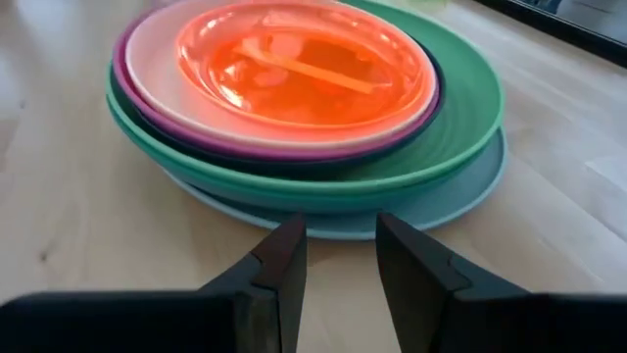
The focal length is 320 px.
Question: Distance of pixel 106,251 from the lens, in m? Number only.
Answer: 0.160

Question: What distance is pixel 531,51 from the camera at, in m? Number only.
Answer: 0.409

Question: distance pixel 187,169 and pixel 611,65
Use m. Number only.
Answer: 0.516

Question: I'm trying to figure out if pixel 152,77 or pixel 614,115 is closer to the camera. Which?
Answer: pixel 152,77

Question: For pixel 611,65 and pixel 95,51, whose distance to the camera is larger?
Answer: pixel 611,65

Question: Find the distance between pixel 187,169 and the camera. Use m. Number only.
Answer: 0.140

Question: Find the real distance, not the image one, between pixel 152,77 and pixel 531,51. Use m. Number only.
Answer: 0.455

